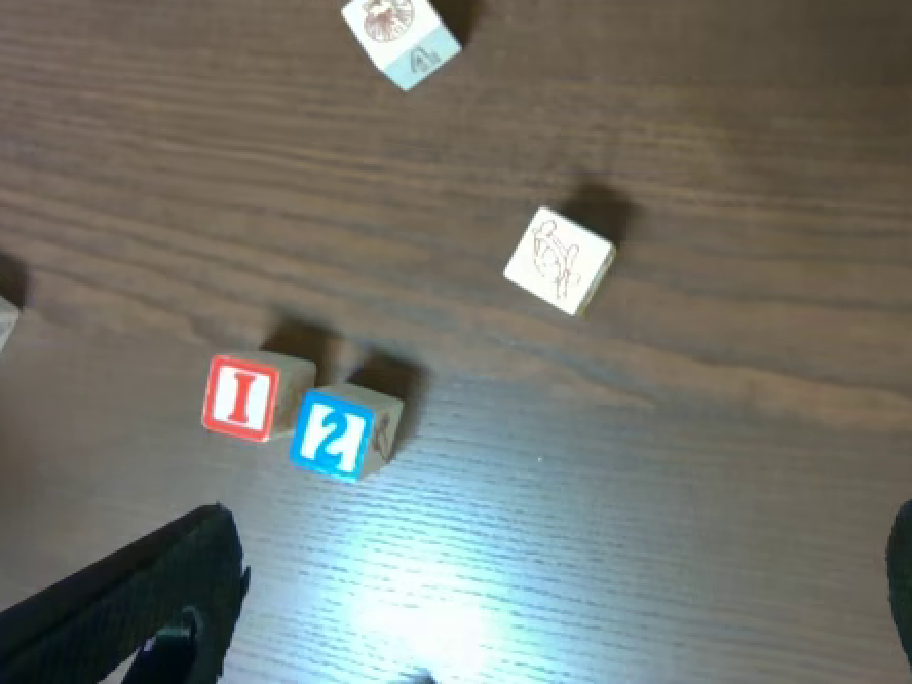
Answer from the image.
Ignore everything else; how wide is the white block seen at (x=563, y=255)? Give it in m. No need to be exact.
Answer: 0.03 meters
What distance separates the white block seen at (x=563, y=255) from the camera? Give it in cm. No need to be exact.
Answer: 24 centimeters
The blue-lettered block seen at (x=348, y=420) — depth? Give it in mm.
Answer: 254 millimeters
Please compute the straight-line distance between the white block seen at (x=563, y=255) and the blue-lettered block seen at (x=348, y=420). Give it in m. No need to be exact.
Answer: 0.10 meters
